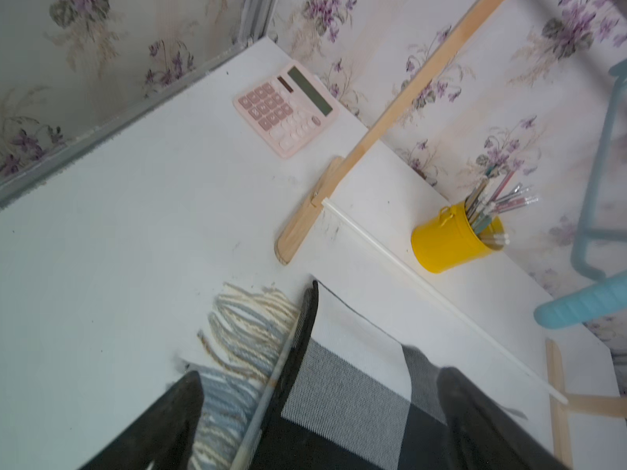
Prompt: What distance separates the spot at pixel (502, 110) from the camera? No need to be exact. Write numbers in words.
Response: Forty-six centimetres.

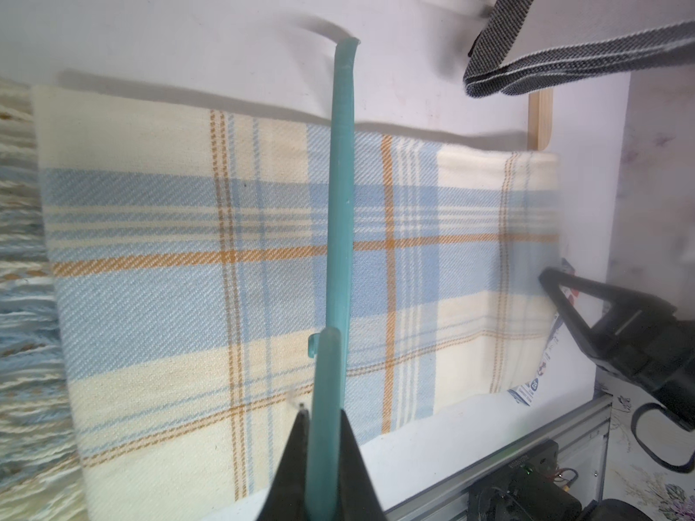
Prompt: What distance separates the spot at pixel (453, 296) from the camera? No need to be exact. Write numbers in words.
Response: Thirty centimetres.

